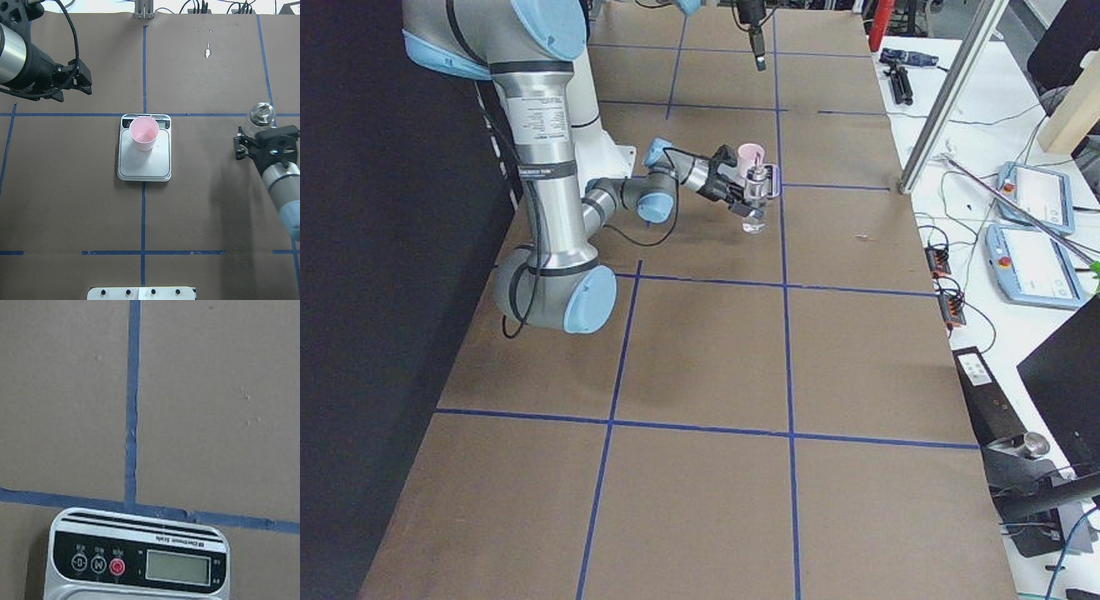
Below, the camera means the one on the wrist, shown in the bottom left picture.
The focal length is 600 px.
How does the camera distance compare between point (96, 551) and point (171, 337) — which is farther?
point (171, 337)

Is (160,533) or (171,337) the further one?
(171,337)

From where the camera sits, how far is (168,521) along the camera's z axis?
0.478 m

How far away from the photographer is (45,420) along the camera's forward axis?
469mm

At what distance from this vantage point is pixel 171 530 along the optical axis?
477mm

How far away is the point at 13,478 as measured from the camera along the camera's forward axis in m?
0.447

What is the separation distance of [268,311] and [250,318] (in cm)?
2.4

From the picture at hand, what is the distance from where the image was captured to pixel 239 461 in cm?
54.3

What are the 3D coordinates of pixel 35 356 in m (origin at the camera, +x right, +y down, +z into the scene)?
(-0.091, -0.075, 0.476)

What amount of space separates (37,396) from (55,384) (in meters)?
0.019

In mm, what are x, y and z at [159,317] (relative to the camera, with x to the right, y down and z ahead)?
(7, -116, 536)

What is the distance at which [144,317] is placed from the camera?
530mm

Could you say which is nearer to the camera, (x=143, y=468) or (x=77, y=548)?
(x=77, y=548)

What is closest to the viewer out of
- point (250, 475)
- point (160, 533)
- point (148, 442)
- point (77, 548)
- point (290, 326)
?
point (77, 548)

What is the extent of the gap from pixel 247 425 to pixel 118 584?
19.6 centimetres

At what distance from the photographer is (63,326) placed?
0.492 meters

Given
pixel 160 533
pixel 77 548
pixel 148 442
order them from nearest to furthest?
pixel 77 548
pixel 160 533
pixel 148 442

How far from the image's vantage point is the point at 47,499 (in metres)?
0.456

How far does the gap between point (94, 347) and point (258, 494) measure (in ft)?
0.633

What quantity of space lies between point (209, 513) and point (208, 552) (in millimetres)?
42

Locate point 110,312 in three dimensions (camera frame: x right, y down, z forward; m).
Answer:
(-0.033, -0.117, 0.516)

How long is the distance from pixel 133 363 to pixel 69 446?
0.096 meters

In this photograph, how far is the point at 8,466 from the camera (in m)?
0.448
